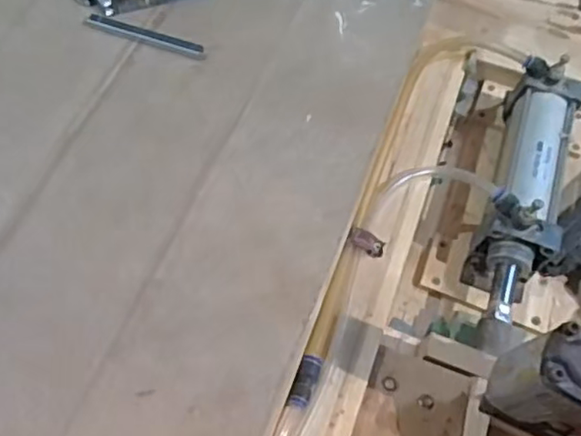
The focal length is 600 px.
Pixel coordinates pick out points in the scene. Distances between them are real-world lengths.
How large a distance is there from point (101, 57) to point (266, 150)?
17.6 cm

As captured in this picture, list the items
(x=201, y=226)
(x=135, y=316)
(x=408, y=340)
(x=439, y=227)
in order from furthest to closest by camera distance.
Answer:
(x=439, y=227) → (x=408, y=340) → (x=201, y=226) → (x=135, y=316)

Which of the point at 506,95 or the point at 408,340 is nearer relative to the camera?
the point at 408,340

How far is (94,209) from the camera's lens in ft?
1.478

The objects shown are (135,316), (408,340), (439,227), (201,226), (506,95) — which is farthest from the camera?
(506,95)

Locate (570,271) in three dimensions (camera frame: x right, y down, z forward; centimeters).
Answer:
(27.3, 5.3, 63.6)

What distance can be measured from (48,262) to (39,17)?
0.834 ft

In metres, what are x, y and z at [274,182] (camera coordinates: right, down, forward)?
(-0.013, -0.028, 0.479)

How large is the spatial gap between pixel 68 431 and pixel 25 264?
4.96 inches

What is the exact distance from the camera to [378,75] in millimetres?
547

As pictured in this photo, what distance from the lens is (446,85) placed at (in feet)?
2.144

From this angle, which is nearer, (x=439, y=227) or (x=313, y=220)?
(x=313, y=220)

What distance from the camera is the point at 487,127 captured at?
0.731 metres

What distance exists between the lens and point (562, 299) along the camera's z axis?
635mm

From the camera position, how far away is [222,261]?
440 mm

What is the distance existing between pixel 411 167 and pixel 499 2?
130.8 cm

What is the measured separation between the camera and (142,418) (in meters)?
0.377

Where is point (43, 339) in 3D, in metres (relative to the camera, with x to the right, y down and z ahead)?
(-0.169, 0.083, 0.397)

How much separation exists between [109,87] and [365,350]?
0.311m

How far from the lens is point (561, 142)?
2.140ft

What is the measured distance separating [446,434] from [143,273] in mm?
265

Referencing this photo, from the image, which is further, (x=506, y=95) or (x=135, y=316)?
(x=506, y=95)

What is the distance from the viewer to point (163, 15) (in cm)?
55.7
